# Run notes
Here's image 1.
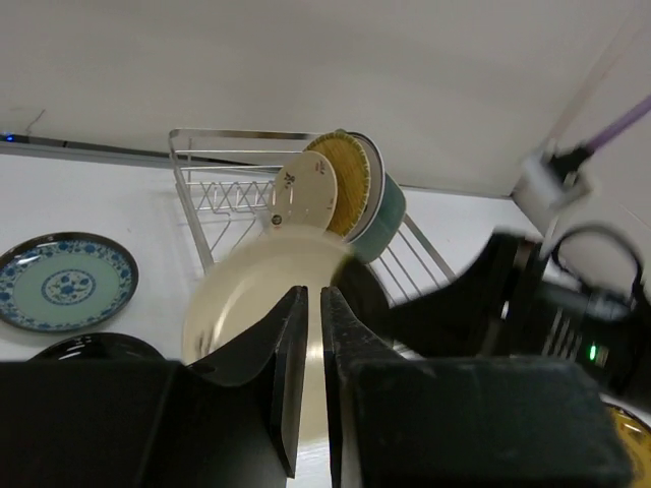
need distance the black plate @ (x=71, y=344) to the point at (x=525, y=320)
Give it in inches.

16.4

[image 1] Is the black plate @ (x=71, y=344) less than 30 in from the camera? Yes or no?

yes

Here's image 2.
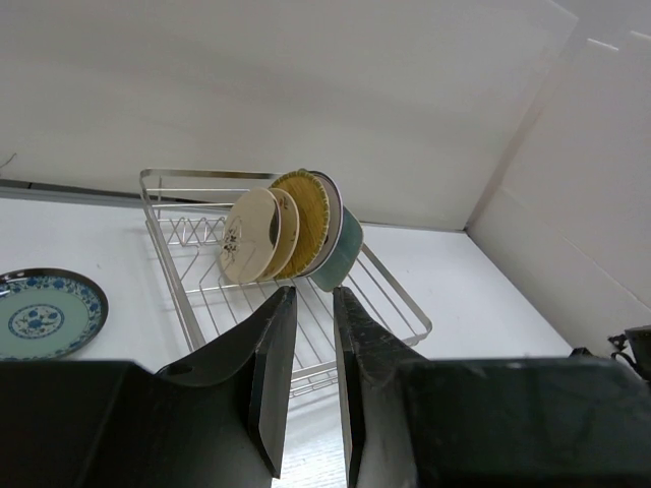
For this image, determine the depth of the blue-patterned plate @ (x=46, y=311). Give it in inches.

18.9

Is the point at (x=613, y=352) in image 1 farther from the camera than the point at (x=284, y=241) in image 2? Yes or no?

no

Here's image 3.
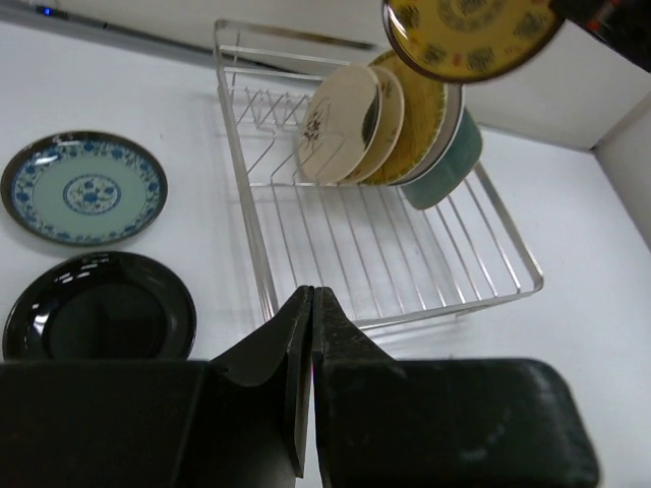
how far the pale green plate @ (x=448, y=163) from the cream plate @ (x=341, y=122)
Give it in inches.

5.5

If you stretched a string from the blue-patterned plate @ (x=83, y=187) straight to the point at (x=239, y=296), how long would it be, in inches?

7.9

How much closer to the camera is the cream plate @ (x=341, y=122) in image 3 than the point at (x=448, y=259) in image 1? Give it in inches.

9.7

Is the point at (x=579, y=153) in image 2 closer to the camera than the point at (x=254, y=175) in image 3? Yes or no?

no

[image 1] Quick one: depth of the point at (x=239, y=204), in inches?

26.3

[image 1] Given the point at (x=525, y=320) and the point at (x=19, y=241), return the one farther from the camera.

point at (x=19, y=241)

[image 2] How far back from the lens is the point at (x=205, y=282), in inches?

24.2

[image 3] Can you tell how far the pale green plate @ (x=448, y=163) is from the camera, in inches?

18.8

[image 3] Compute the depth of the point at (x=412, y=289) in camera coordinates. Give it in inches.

19.9

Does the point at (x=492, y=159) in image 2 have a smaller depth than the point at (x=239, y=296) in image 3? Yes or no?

no

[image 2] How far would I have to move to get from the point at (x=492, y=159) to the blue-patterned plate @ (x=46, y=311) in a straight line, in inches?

38.7

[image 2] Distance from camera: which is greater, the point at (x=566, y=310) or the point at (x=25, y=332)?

point at (x=566, y=310)

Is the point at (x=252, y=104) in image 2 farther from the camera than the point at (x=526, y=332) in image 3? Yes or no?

yes

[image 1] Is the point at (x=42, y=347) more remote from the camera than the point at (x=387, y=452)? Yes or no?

yes

